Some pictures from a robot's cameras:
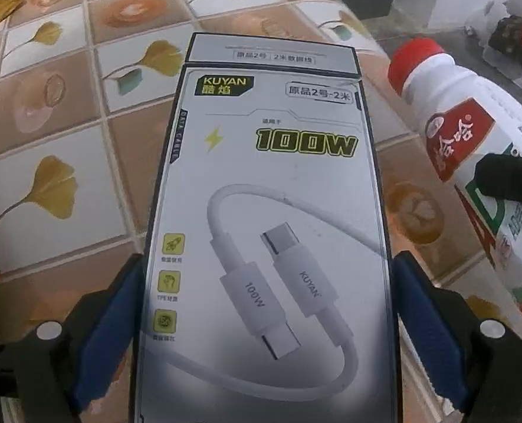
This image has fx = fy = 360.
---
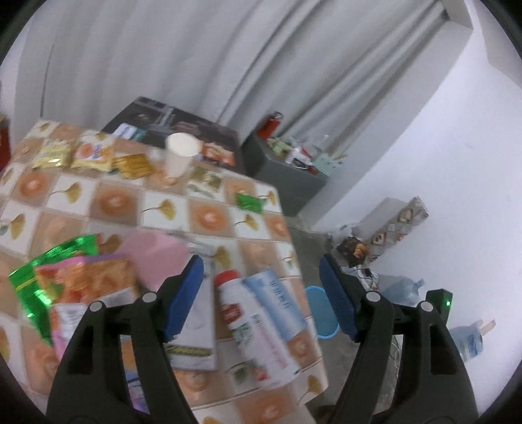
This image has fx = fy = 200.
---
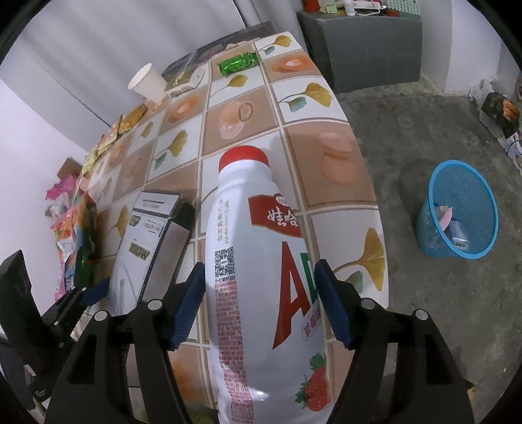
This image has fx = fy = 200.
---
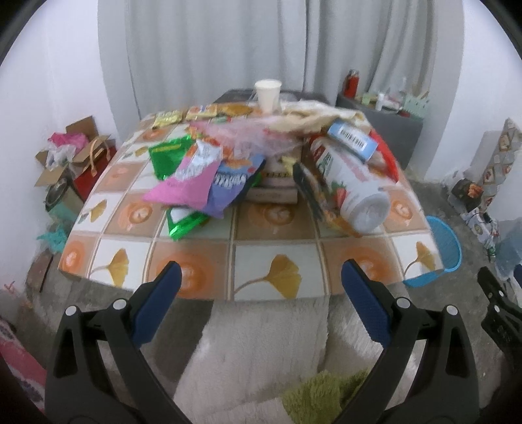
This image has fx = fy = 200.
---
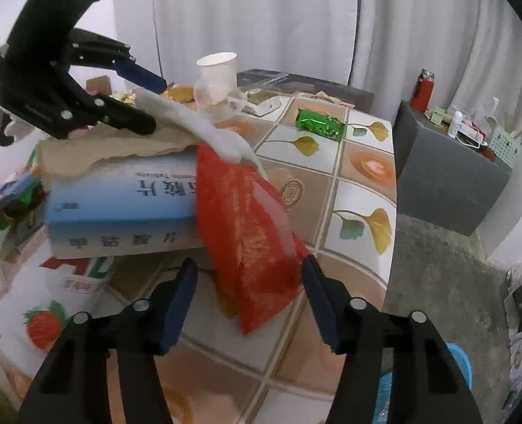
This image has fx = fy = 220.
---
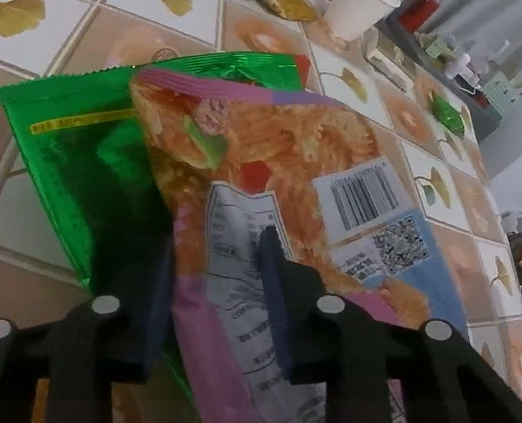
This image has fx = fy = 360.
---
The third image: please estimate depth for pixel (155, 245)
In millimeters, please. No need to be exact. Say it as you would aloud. One hundred fifty-six millimetres
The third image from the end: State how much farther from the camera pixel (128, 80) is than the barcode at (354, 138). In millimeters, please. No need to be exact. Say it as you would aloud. Six hundred thirty-eight millimetres
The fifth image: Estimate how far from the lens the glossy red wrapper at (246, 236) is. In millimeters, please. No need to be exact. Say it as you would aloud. One hundred five millimetres
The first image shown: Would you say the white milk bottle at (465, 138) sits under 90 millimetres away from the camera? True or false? False
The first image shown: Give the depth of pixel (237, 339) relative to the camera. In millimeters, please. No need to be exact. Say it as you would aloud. Ninety-nine millimetres
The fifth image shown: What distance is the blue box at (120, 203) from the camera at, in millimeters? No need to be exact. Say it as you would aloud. Ninety-one millimetres
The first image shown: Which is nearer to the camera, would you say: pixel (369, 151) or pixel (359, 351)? Pixel (359, 351)
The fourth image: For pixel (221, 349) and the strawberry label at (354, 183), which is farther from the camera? The strawberry label at (354, 183)
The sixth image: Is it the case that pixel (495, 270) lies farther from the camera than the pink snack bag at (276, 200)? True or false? True
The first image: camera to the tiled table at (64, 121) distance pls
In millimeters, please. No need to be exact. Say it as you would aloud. Two hundred twenty-nine millimetres
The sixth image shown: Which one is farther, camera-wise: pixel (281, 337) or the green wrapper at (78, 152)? The green wrapper at (78, 152)
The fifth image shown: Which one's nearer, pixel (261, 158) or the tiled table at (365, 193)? The tiled table at (365, 193)
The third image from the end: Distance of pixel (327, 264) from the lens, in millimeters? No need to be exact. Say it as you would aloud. Two hundred five millimetres
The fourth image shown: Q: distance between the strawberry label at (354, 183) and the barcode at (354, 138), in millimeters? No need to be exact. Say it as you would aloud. Seventy-seven millimetres
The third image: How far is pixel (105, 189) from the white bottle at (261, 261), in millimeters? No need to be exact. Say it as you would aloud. Three hundred eighty-three millimetres
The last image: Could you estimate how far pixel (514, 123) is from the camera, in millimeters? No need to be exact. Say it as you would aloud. One thousand one hundred seventy-eight millimetres
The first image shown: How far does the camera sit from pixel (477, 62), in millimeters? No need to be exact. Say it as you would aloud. One thousand ninety-four millimetres
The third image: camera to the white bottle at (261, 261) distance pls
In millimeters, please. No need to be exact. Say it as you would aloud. Eighty-nine millimetres
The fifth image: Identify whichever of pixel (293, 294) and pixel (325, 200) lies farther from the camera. Pixel (325, 200)
